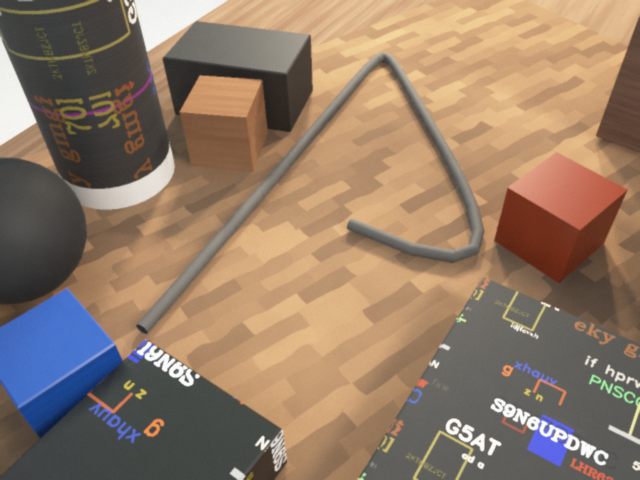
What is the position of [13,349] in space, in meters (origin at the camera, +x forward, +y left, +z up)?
(0.230, 0.114, -0.041)

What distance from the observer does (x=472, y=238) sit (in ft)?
1.015

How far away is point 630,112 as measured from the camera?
0.348 m

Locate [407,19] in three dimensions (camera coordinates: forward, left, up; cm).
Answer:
(48.4, -6.9, 17.3)

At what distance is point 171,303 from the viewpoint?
28.8 cm

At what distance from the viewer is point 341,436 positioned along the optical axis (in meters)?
0.244

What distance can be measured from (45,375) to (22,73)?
14.7 centimetres

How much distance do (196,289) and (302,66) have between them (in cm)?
16.3

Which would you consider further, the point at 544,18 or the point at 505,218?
the point at 544,18

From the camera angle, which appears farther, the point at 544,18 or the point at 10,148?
the point at 544,18

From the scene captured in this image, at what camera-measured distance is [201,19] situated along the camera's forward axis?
0.497 m

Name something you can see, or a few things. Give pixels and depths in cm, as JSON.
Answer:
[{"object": "block", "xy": [225, 122], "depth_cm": 33.7}]

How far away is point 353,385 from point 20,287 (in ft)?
0.485

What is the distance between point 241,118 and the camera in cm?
33.3

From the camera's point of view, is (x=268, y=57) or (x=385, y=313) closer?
(x=385, y=313)

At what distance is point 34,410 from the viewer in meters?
0.220

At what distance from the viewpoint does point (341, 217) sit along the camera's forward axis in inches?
13.02

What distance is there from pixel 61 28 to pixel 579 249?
0.251m
